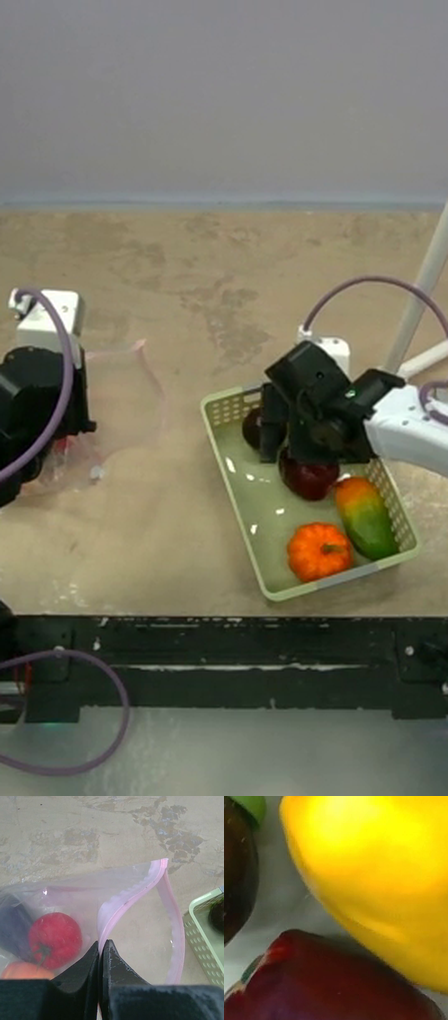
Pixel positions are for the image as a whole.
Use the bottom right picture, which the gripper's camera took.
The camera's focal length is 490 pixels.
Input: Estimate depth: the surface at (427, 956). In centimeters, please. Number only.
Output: 12.8
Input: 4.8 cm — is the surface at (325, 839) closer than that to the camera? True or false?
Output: False
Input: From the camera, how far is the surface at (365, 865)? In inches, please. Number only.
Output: 4.4
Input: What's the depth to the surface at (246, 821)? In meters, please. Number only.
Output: 0.148
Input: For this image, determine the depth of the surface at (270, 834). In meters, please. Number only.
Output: 0.176
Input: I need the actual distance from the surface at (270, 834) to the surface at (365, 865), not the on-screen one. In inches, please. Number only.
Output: 2.9
